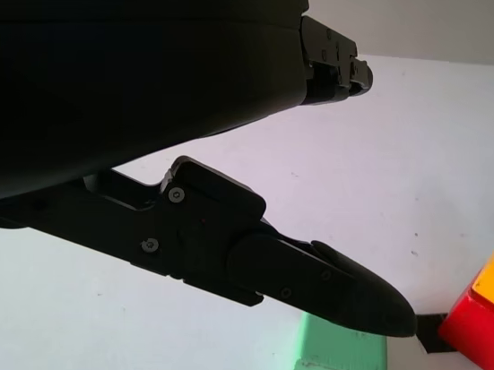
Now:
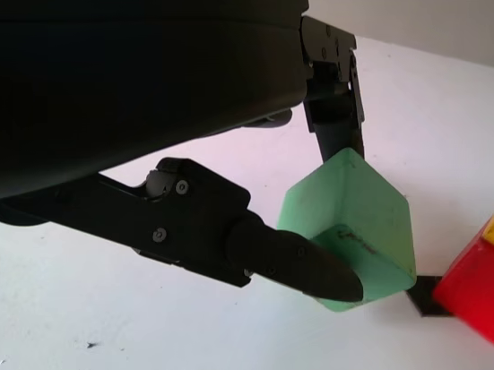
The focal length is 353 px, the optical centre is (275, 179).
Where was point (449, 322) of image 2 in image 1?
[453, 356]
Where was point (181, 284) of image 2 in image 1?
[229, 339]
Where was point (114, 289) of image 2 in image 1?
[180, 348]
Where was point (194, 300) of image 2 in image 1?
[240, 352]
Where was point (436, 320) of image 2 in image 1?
[440, 355]
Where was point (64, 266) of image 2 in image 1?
[142, 332]
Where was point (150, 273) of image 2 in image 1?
[205, 332]
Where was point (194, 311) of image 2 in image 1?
[240, 361]
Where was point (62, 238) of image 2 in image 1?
[137, 308]
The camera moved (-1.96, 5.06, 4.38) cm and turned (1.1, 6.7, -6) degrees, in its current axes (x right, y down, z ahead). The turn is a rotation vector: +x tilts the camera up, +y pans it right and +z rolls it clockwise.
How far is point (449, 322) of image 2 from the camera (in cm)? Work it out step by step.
Match in image 1: (453, 356)
Lens distortion: small
With the camera's turn undone = (453, 356) rotated by (-1.1, -6.7, 6) degrees = (387, 371)
Disparity in x = 387 - 449 = -62 px
Pixels from centre = 387 - 275 = 112 px
Depth = (focal length × move right - pixels from centre × move ahead) / disparity = (353 × (-1.96) - 112 × 4.38) / (-62) = (-691.88 - 490.56) / (-62) = -1182.44 / (-62) = 19.1 cm
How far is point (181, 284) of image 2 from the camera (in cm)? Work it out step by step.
Match in image 1: (229, 339)
Lens distortion: small
With the camera's turn undone = (229, 339) rotated by (-1.1, -6.7, 6) degrees = (168, 343)
Disparity in y = 343 - 284 = 59 px
Pixels from centre = 343 - 179 = 164 px
Depth = (focal length × move down - pixels from centre × move ahead) / disparity = (353 × 5.06 - 164 × 4.38) / 59 = (1786.18 - 718.32) / 59 = 1067.86 / 59 = 18.1 cm
